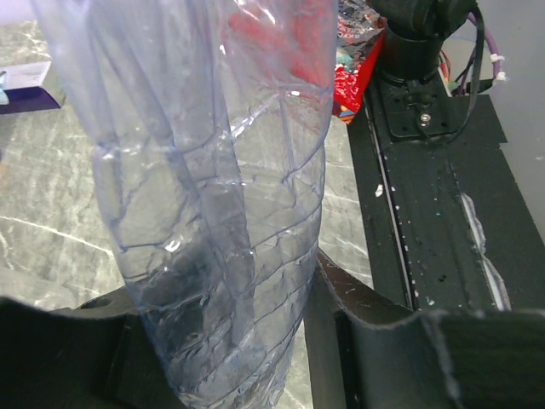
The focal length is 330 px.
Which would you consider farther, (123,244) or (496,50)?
(496,50)

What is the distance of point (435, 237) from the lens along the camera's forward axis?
303mm

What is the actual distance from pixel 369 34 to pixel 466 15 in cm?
10.1

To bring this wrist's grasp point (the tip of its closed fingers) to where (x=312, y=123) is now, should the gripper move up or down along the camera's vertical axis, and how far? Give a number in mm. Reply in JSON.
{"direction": "up", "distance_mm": 37}

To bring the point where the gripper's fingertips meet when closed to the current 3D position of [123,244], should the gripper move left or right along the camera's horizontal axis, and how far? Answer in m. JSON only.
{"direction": "left", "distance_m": 0.022}

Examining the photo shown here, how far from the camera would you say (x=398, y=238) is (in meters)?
0.311

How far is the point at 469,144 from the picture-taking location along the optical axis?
33.8cm

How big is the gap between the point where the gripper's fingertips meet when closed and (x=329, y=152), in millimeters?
236

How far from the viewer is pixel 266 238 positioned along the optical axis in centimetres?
8.5

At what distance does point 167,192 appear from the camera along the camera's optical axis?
6.2 centimetres

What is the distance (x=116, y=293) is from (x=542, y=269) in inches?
13.01

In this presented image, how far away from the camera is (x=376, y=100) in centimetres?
38.1

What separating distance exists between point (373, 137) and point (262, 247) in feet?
1.037

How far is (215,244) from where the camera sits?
2.91 inches

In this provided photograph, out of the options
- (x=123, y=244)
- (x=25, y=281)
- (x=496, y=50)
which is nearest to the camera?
(x=123, y=244)

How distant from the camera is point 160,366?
78 mm

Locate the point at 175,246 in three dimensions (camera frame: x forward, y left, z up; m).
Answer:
(0.068, 0.019, -0.008)

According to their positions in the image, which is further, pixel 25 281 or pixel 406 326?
pixel 25 281

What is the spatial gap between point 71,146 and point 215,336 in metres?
0.428

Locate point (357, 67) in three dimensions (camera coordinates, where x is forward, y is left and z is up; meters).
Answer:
(0.368, -0.095, 0.154)

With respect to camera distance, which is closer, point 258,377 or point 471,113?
point 258,377

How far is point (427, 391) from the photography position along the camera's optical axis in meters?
0.036

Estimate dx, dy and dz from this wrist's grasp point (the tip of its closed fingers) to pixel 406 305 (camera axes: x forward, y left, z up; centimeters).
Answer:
(13.7, -12.3, -6.8)

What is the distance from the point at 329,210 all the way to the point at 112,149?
0.948 ft

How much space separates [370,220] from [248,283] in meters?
0.260

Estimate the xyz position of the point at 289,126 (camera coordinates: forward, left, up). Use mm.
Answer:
(76, -4, 18)

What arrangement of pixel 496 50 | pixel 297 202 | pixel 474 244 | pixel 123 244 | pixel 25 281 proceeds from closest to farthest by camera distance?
pixel 123 244
pixel 297 202
pixel 474 244
pixel 25 281
pixel 496 50
